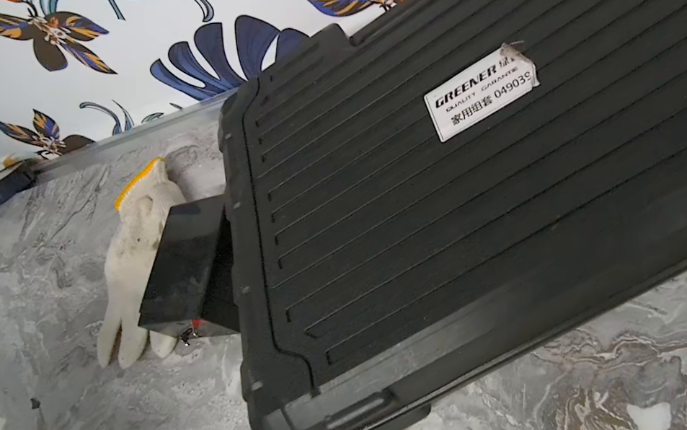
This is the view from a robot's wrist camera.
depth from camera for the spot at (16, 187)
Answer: Approx. 77 cm
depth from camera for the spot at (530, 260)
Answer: Approx. 22 cm
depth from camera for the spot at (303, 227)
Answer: Approx. 32 cm
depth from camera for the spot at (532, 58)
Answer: Approx. 27 cm
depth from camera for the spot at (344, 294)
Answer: Approx. 28 cm
